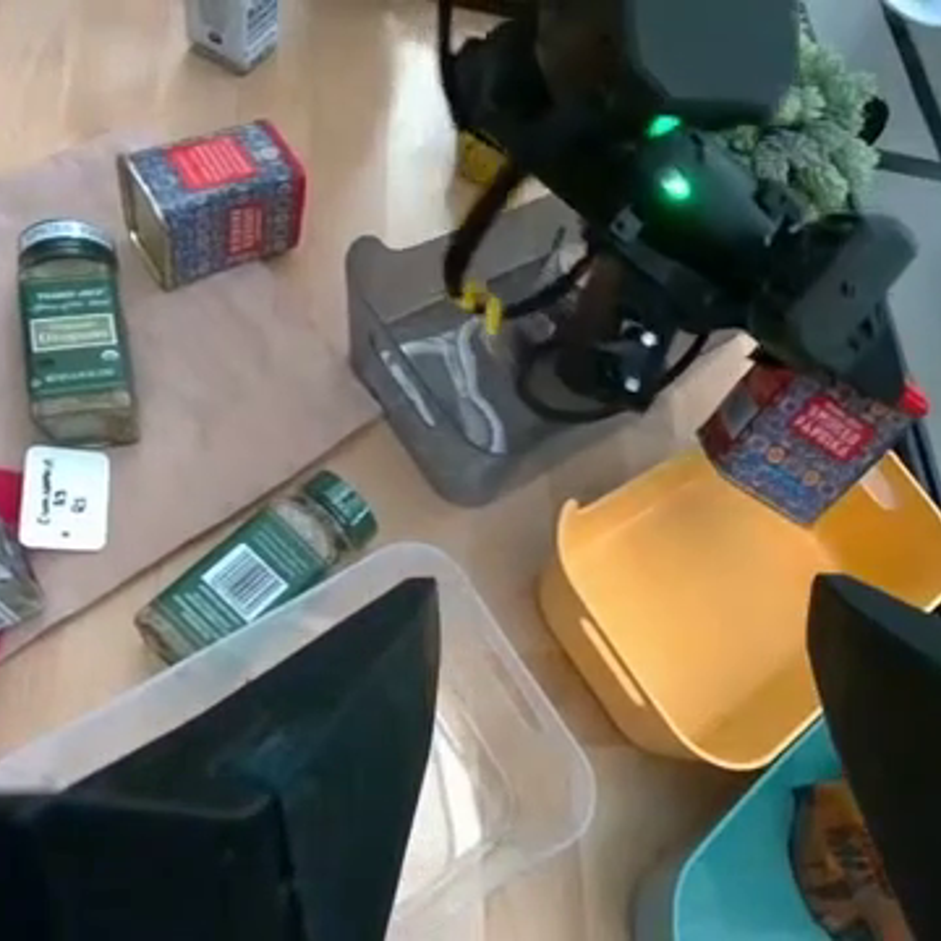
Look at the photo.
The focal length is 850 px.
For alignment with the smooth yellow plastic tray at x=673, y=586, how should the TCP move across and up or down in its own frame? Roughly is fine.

In the end effector's frame, pointing the fingers straight at the smooth yellow plastic tray at x=673, y=586 calls for a shift of 6 cm to the right and 17 cm down.

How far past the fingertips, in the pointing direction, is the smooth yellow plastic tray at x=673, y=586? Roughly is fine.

Along the gripper's pointing direction, the smooth yellow plastic tray at x=673, y=586 lies ahead of the fingertips by 33 cm.

